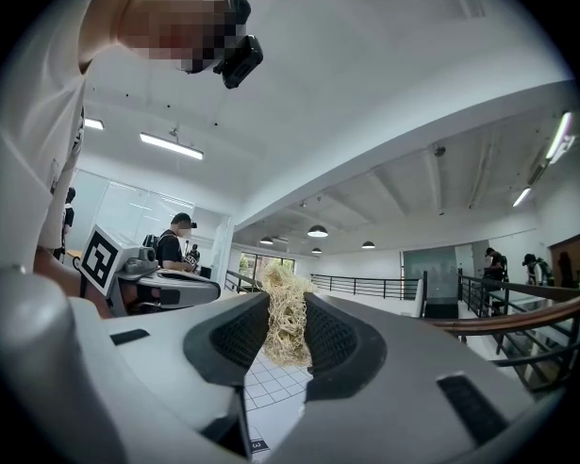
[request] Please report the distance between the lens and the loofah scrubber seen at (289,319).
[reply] The depth of the loofah scrubber seen at (289,319) is 10 centimeters.
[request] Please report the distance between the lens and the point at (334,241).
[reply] The depth of the point at (334,241) is 658 centimeters.
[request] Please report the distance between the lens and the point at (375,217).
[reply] The depth of the point at (375,217) is 495 centimeters.
